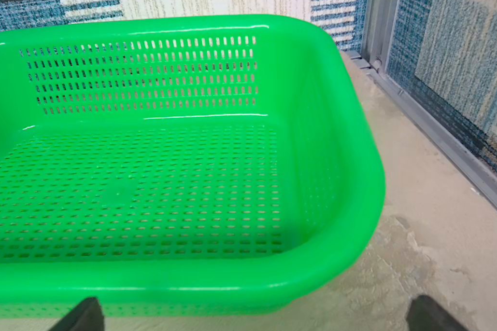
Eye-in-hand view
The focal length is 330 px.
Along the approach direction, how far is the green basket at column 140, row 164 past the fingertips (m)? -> 0.209 m ahead.
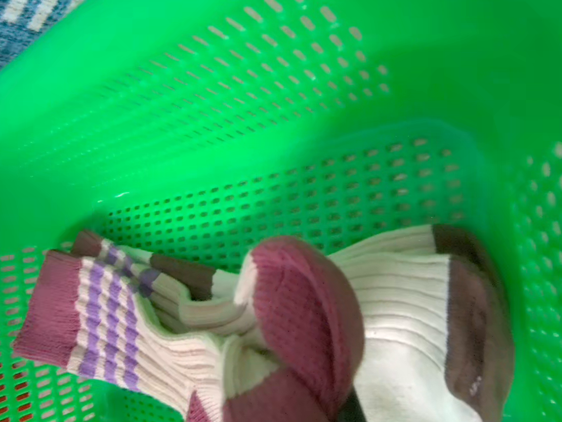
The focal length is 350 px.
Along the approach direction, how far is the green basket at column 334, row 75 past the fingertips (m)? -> 0.087 m ahead.
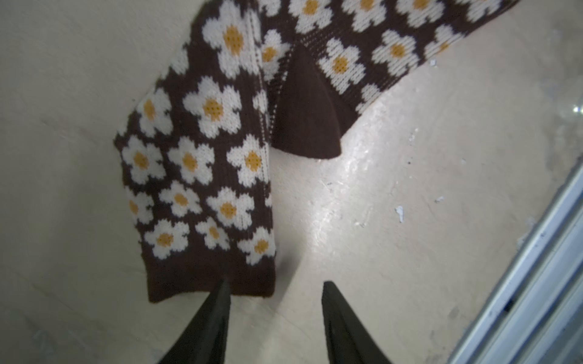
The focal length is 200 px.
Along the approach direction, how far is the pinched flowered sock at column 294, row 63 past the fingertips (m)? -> 0.044 m ahead.
